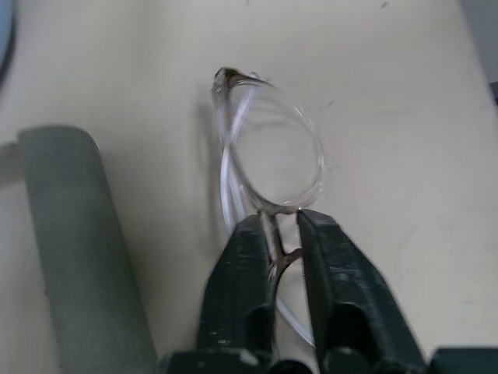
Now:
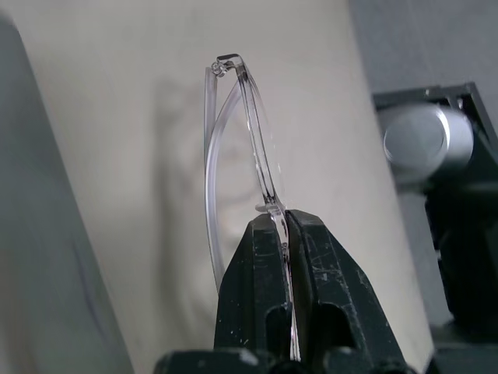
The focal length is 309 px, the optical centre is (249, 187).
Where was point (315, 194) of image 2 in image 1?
[442, 278]
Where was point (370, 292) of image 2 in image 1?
on the gripper
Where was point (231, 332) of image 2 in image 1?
on the gripper
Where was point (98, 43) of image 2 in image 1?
[177, 110]
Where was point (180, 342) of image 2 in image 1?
out of view
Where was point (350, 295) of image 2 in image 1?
on the gripper
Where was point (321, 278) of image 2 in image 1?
on the gripper
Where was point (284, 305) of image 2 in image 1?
on the gripper
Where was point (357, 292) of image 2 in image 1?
on the gripper
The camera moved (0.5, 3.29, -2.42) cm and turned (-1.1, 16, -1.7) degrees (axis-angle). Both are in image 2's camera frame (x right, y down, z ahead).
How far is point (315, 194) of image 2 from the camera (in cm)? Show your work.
Match in image 1: (442, 278)
Lens distortion: small
With the camera's turn undone = (442, 278) rotated by (1.1, -16, 1.7) degrees = (335, 265)
Parallax in y = 265 - 194 = 71 px
Pixels from centre = 265 - 187 = 78 px
Depth = (focal length * move down - pixels from centre * move ahead) / parallax = (309 * 3.29 - 78 * (-2.42)) / 71 = (1016.61 - (-188.76)) / 71 = 1205.37 / 71 = 17.0 cm
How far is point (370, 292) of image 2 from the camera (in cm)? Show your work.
Match in image 1: it moves with the camera, so can't triangulate
Depth: about 6.6 cm
